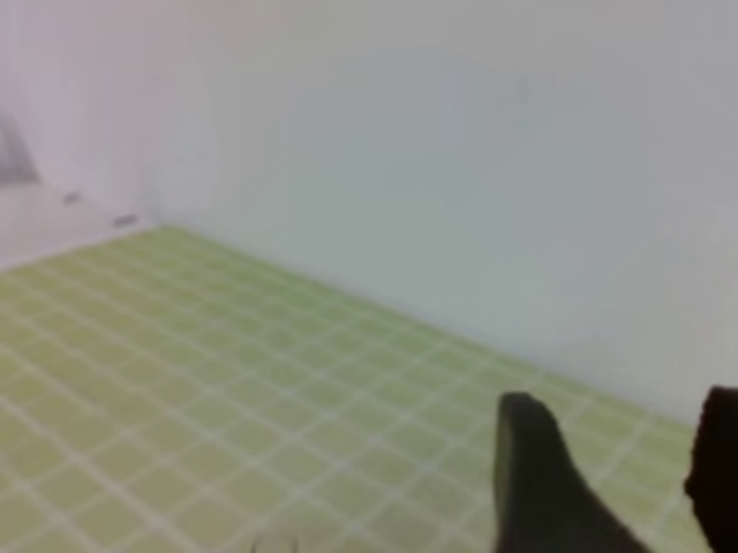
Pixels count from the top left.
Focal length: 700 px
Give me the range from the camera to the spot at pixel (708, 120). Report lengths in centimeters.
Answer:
47.9
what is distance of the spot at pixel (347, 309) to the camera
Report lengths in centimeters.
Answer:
71.6
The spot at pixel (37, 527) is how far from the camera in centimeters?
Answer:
43.2
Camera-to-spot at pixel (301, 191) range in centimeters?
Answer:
76.1
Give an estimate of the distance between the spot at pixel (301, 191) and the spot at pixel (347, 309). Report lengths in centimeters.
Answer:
14.4
